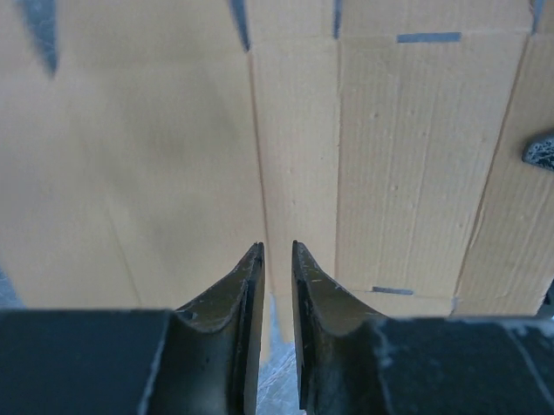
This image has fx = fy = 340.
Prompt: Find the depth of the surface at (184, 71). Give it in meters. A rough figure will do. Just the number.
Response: 0.21

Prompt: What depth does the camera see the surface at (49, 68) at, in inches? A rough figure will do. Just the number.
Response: 8

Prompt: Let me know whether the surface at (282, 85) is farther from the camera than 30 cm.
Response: Nope.

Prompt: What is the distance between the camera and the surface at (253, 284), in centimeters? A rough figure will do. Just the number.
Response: 10

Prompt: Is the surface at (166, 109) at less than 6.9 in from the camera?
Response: Nope.

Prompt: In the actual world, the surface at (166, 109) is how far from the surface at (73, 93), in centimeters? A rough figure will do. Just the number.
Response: 6

